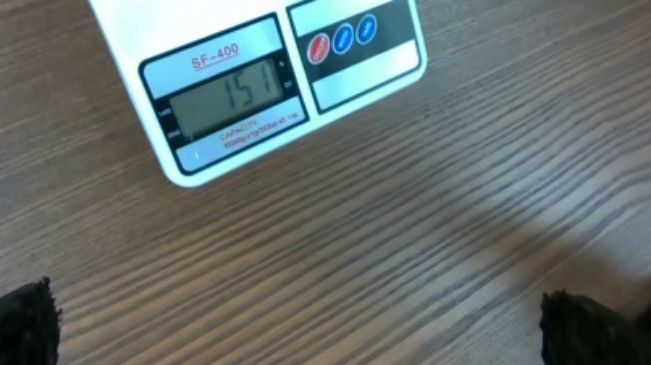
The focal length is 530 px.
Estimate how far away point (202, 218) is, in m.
0.258
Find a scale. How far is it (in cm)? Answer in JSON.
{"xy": [259, 50], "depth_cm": 24.3}
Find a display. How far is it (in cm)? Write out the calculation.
Position in the image: (217, 104)
Opposite edges: (178, 120), (276, 78)
Apparent size = sqrt((276 - 178)^2 + (120 - 78)^2) = 107 px
Actual size ≈ 5.0 cm
Distance from the camera = focal length * actual size / apparent size = 530 * 5.0 / 107 = 24.8 cm
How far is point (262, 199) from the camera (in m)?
0.270
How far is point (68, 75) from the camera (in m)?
0.229
